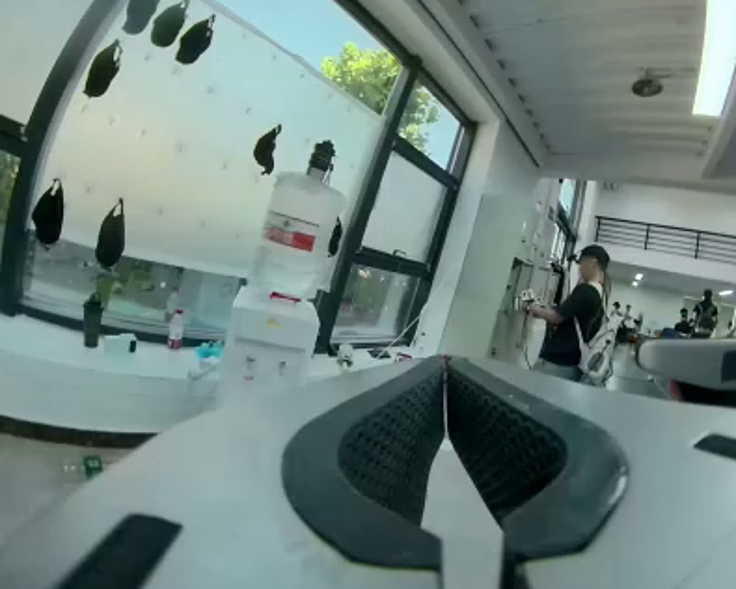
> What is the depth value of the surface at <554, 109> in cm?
about 181 centimeters
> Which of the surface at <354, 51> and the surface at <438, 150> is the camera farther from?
the surface at <438, 150>
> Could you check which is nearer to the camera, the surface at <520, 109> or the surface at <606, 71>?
the surface at <606, 71>
